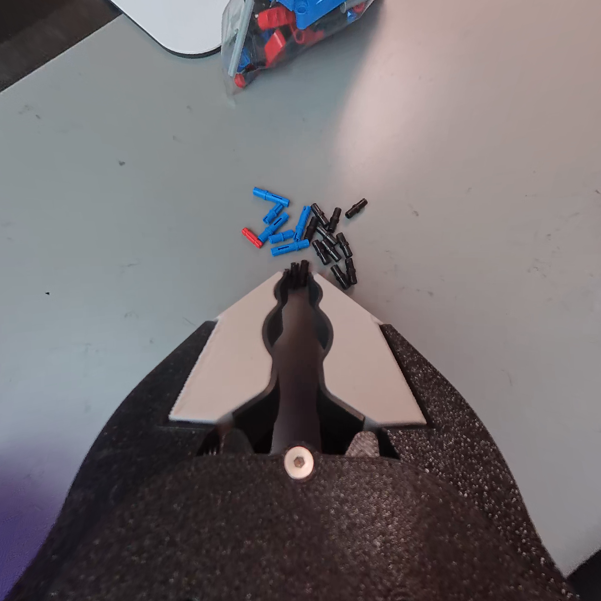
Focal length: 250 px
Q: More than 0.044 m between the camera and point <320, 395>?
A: yes
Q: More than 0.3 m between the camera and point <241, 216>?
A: no
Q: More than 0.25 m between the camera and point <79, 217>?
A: no
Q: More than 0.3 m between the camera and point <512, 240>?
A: no
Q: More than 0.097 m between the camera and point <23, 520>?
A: yes
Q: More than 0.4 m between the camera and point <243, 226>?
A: no
